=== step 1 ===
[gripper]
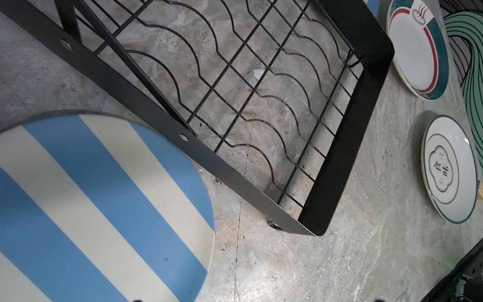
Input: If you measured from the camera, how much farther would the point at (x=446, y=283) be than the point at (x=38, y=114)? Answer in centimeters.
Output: 17.9
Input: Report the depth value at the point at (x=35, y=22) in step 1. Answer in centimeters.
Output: 17.5
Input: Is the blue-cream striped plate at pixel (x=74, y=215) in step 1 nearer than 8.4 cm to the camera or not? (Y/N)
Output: N
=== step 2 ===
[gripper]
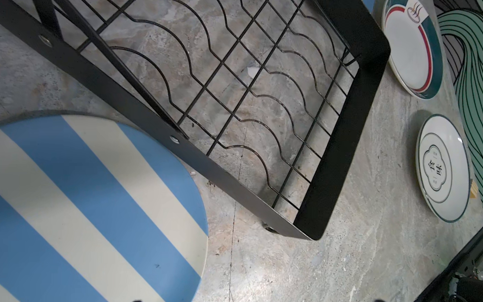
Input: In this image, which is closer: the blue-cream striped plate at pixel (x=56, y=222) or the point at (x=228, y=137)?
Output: blue-cream striped plate at pixel (x=56, y=222)
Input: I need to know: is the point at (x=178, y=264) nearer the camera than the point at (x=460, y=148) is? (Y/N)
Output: Y
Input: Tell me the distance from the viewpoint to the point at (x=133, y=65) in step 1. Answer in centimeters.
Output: 16.3
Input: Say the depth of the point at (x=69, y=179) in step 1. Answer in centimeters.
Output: 20.5
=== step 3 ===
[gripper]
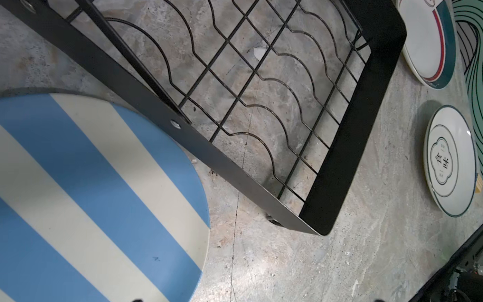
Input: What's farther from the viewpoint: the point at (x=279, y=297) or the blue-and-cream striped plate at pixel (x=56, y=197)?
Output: point at (x=279, y=297)
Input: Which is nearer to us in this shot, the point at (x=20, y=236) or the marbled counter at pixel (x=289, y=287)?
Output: point at (x=20, y=236)
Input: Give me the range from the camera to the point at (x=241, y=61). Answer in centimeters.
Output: 25.9
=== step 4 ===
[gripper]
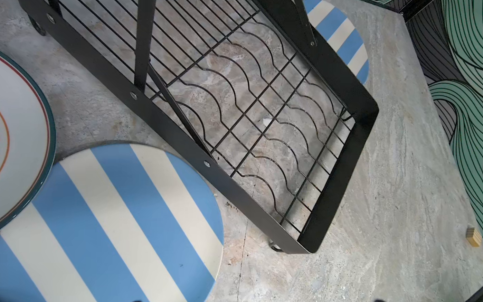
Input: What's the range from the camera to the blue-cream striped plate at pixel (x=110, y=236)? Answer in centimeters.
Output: 24.5
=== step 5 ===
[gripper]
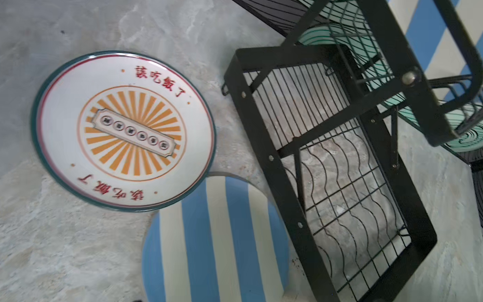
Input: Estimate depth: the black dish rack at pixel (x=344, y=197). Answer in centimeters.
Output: 40.1
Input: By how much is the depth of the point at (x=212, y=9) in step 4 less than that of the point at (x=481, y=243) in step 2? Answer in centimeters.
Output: 10.2
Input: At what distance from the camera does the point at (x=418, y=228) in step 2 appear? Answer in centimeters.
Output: 39.7
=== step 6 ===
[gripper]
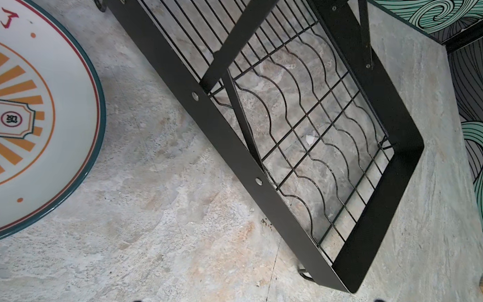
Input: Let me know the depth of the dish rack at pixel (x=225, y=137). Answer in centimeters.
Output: 22.7
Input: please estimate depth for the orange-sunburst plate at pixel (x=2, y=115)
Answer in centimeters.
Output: 20.7
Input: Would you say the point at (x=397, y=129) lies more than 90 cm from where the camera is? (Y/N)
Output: N
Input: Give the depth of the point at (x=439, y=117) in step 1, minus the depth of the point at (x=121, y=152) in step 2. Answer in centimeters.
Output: 22.4
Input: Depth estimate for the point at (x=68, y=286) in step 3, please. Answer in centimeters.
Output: 17.3
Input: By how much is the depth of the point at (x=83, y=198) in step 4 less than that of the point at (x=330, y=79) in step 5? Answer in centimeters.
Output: 27.0
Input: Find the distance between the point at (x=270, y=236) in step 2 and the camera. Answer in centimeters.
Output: 26.7
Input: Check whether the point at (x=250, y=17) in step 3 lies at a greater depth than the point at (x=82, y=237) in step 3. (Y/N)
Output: Y
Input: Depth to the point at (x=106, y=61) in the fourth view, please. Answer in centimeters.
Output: 23.4
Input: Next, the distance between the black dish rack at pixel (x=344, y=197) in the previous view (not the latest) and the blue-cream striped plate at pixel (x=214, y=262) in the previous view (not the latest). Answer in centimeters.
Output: 25.0
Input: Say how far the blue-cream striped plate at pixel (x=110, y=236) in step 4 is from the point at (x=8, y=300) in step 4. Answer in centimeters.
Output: 8.3
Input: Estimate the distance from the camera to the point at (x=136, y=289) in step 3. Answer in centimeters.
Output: 19.0
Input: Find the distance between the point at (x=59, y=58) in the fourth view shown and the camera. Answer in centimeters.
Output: 28.9
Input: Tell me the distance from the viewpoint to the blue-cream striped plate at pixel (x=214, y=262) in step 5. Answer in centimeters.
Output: 30.0
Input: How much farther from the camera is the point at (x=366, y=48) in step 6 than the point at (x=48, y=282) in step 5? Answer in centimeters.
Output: 12.0
